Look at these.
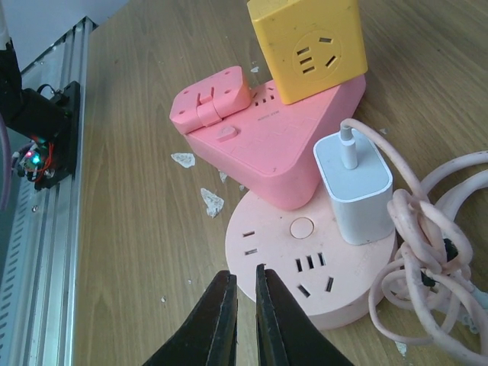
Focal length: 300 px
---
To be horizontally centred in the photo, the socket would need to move left.
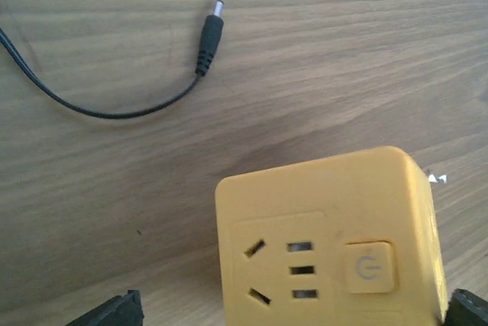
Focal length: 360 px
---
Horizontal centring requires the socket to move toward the left.
